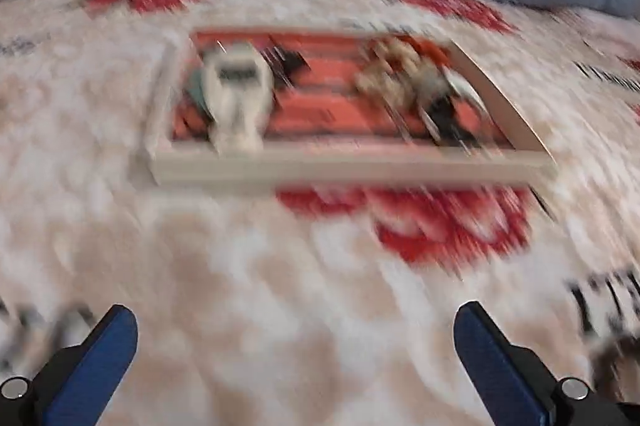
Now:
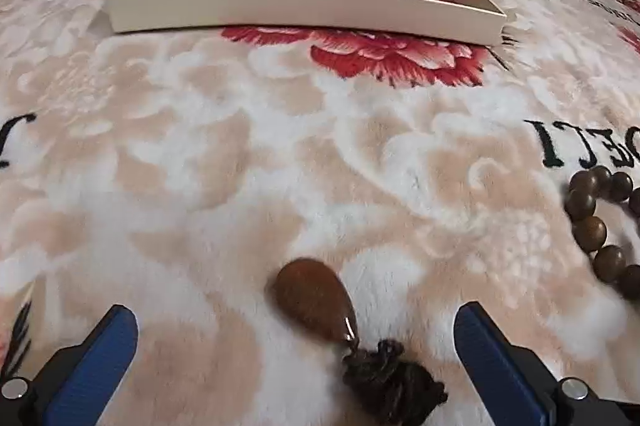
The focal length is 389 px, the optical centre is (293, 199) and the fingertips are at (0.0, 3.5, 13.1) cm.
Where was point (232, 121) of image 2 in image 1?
[313, 336]
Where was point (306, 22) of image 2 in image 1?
[362, 181]
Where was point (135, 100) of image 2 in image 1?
[205, 303]
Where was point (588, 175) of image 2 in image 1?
[617, 350]
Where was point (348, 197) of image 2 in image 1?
[425, 415]
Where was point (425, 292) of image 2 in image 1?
out of view
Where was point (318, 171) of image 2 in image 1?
[399, 393]
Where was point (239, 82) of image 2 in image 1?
[311, 279]
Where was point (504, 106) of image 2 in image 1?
[548, 269]
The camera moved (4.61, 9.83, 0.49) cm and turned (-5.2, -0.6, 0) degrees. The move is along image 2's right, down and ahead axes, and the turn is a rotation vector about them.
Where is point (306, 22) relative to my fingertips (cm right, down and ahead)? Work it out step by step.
Match in image 1: (362, 181)
Lens distortion: too large to triangulate
Depth by eye ≈ 27.3 cm
Right of the camera ≈ 1.0 cm
Down from the camera ≈ -13.4 cm
Offset = (right, down, depth) - fingertips = (1.0, -13.4, 27.3) - (0.0, 3.5, 13.1) = (1.0, -16.9, 14.2) cm
Between the fingers? no
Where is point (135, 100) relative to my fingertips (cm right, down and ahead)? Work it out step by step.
Match in image 1: (205, 303)
Lens distortion: too large to triangulate
Depth by eye ≈ 21.0 cm
Right of the camera ≈ -9.3 cm
Down from the camera ≈ -5.8 cm
Offset = (right, down, depth) - fingertips = (-9.3, -5.8, 21.0) - (0.0, 3.5, 13.1) = (-9.3, -9.3, 7.9) cm
Between the fingers? no
